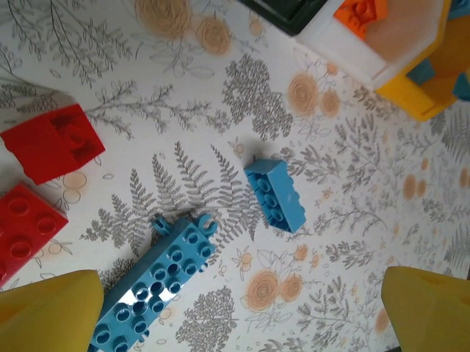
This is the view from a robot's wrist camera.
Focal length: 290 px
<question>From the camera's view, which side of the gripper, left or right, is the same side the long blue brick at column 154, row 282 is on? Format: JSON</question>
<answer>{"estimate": "left"}</answer>
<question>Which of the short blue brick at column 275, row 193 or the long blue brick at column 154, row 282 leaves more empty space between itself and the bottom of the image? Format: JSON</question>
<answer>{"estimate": "the short blue brick"}</answer>
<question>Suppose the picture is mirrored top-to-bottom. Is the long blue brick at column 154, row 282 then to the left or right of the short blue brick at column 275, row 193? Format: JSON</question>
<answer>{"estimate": "left"}</answer>
